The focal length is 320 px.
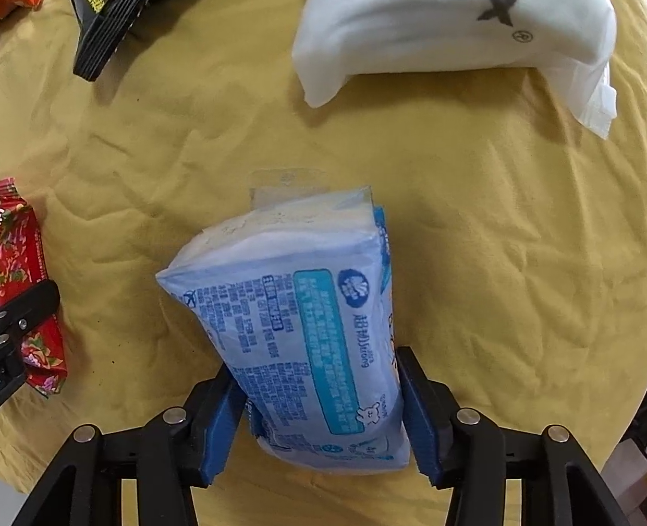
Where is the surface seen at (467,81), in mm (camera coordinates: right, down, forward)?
(68, -86, 122)

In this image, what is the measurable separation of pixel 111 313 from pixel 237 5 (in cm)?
17.7

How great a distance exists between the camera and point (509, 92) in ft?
0.40

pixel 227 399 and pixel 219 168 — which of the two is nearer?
pixel 227 399

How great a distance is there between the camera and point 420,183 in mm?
132

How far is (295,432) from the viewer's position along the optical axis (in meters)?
0.10

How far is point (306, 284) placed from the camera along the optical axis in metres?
0.08

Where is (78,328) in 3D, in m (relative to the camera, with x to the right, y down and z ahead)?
(-0.148, 0.039, 0.149)

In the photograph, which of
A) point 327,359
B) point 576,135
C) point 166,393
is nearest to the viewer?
point 327,359

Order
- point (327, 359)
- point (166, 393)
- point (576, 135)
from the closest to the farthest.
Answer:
point (327, 359) → point (576, 135) → point (166, 393)

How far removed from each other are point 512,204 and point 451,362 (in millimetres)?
82

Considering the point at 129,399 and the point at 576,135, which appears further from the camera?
the point at 129,399

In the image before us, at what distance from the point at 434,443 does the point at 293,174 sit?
0.12 m

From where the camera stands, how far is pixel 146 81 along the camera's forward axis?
13.0 cm

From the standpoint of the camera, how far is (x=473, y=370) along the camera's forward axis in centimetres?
14.3

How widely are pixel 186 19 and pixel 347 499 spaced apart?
1.007 feet

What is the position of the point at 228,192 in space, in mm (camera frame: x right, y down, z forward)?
(-42, -32, 136)

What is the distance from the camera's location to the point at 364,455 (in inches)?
4.00

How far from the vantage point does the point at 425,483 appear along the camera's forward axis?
0.547 feet

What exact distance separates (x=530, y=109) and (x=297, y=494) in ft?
0.87

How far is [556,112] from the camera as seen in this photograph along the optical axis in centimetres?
11.8

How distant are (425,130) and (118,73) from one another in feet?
0.55

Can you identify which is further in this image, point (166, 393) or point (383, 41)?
point (166, 393)
